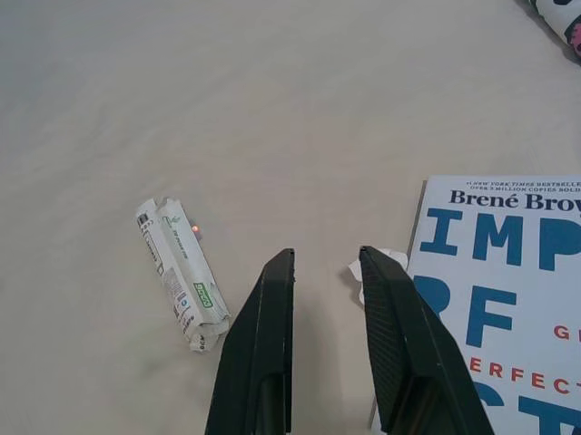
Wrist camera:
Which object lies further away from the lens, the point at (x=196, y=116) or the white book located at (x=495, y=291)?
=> The point at (x=196, y=116)
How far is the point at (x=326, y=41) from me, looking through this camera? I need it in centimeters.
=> Around 42.1 centimeters
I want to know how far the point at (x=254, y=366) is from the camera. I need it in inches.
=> Around 2.6 inches
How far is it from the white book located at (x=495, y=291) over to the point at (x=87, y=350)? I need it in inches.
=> Around 11.4 inches
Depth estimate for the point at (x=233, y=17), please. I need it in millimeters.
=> Around 476 millimeters
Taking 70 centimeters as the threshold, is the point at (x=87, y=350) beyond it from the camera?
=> Nope
